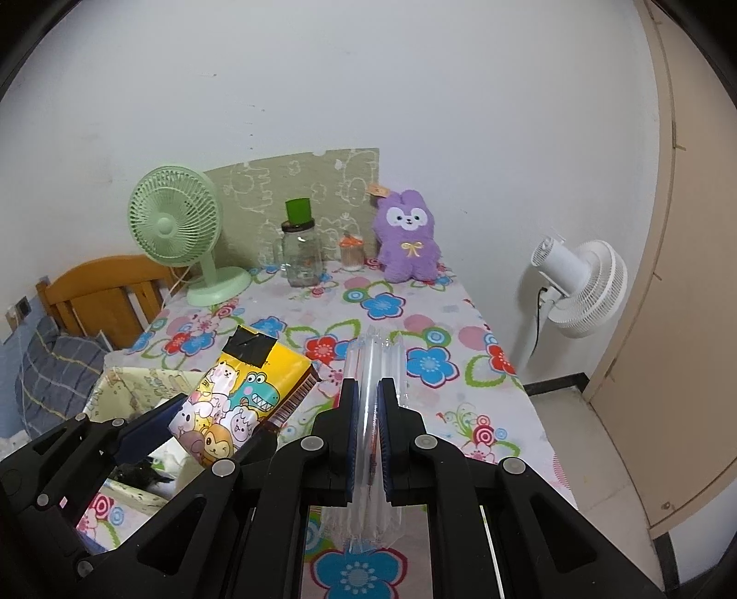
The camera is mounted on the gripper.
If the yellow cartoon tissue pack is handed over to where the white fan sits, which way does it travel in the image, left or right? right
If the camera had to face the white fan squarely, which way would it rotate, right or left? right
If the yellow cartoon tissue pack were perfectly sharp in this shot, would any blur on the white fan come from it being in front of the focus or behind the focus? behind the focus
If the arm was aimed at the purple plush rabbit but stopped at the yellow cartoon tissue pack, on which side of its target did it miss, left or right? left
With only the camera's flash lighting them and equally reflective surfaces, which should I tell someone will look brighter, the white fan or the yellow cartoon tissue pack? the yellow cartoon tissue pack
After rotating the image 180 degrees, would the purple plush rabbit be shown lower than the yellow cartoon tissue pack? yes
